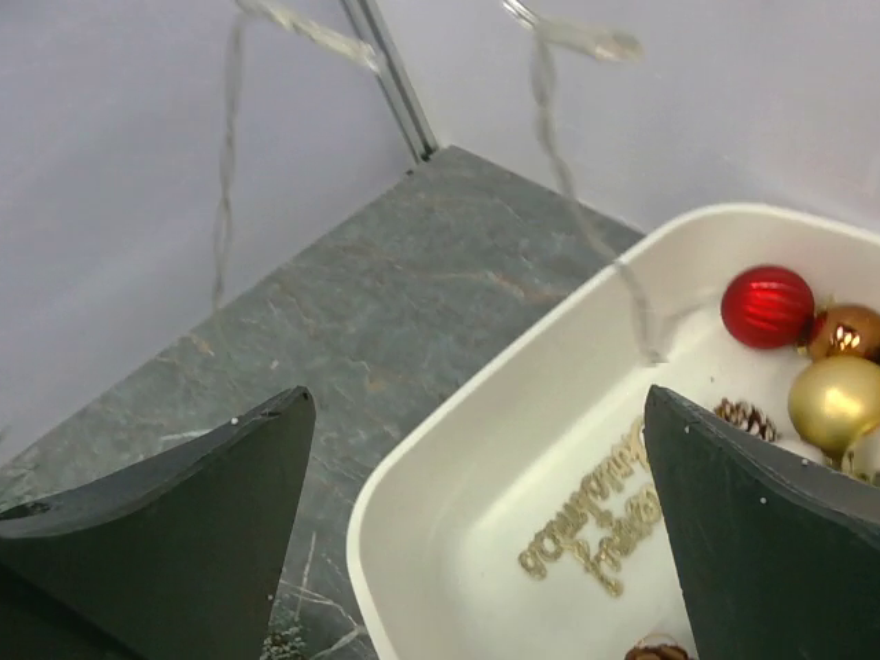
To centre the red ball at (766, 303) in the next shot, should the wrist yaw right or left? right
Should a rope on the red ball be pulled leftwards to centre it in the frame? yes
